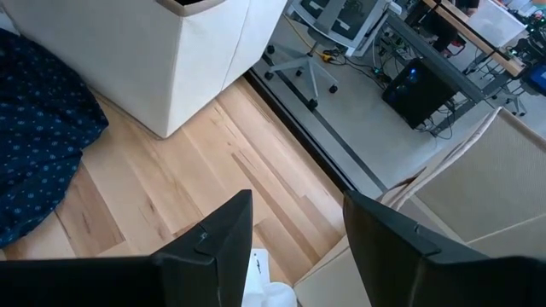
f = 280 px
Input: Along the approach direction, how far is the black garment seen at x=54, y=122 past the fingertips in cm? A rough figure will do. Digits only.
Output: 19
Input: Is the black garment seen at x=54, y=122 left or right of the robot hand?
Output: left
